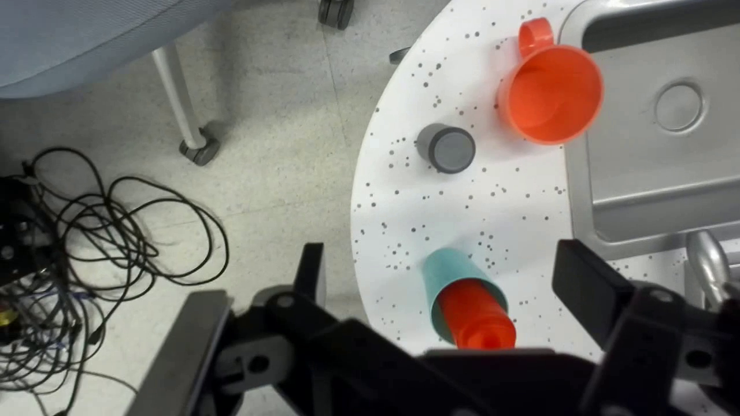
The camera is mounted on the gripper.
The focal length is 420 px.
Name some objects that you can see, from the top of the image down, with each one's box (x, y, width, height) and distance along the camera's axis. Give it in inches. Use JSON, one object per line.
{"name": "metal sink", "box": [560, 0, 180, 259], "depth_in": 14.2}
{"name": "gray office chair", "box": [0, 0, 232, 166], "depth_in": 14.7}
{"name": "orange mug", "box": [497, 18, 107, 127], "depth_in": 11.0}
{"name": "black cable", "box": [0, 147, 230, 269], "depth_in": 37.0}
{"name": "teal cup", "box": [422, 248, 86, 96], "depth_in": 11.0}

